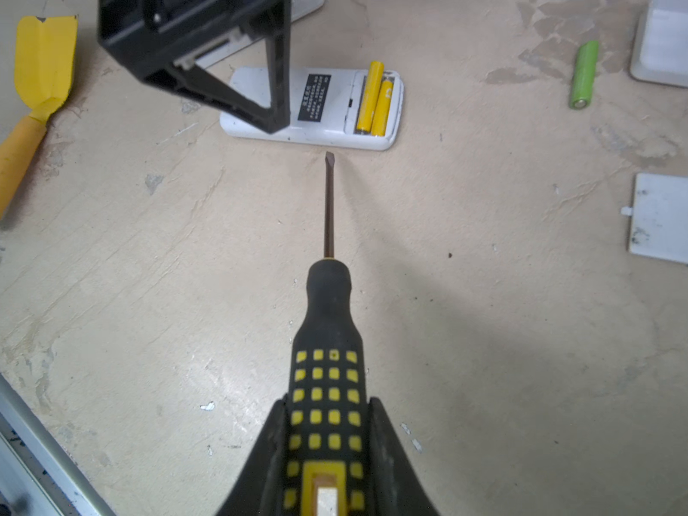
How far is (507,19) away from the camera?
22.5 centimetres

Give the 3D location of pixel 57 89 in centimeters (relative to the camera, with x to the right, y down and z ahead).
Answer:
(-27.2, -15.0, 25.6)

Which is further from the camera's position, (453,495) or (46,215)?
(46,215)

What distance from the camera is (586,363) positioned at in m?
0.171

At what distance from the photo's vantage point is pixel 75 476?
18.4 centimetres

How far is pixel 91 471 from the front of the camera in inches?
7.22

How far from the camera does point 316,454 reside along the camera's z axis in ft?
0.228

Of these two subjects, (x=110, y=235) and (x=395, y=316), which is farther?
(x=110, y=235)

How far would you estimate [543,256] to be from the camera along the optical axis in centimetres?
18.5

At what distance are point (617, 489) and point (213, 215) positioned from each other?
0.280 metres

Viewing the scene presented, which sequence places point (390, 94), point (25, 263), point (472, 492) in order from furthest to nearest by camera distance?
point (25, 263) > point (390, 94) > point (472, 492)

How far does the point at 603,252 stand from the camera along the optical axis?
182mm

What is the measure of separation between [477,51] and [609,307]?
0.183 metres

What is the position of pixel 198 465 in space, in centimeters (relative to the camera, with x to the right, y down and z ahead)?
(-9.2, 12.1, 17.8)

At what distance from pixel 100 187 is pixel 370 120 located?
22.9 cm

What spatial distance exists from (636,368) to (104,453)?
32.4 centimetres

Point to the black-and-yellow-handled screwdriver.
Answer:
(330, 290)

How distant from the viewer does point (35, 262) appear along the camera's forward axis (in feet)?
0.732
